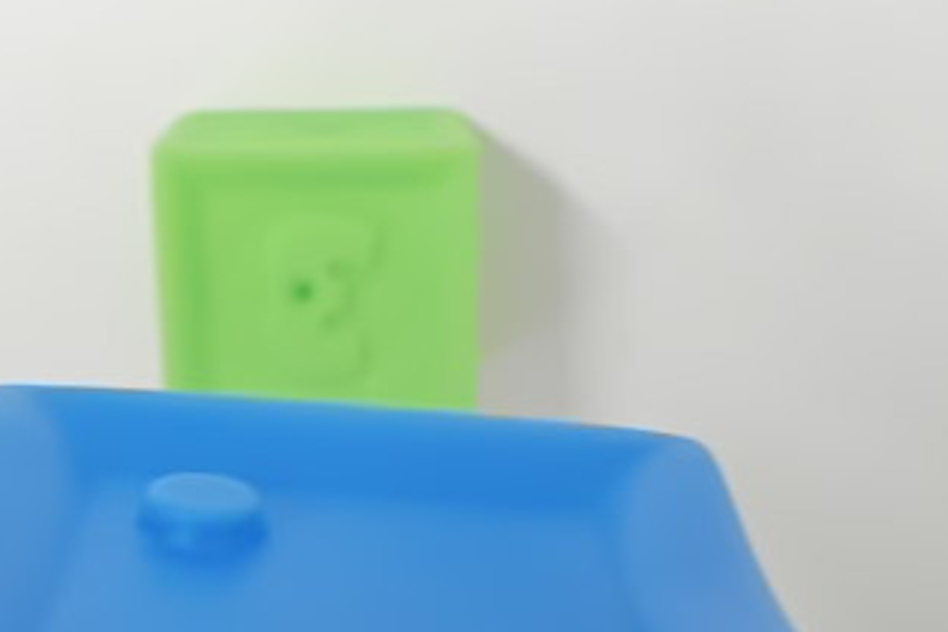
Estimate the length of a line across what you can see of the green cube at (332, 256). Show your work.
Actual size ≈ 5.1 cm
Opposite edges: (159, 254), (475, 259)
Size in pixels = sqrt((475 - 159)^2 + (259 - 254)^2) = 316 px
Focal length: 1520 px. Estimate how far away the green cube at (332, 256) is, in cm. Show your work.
Depth = focal length * actual size / size in pixels = 1520 * 5.1 / 316 = 24.5 cm
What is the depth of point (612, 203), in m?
0.298
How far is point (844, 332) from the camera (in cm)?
30.6
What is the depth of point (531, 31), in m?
0.289
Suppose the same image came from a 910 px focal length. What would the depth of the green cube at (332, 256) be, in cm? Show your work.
Depth = focal length * actual size / size in pixels = 910 * 5.1 / 316 = 14.7 cm
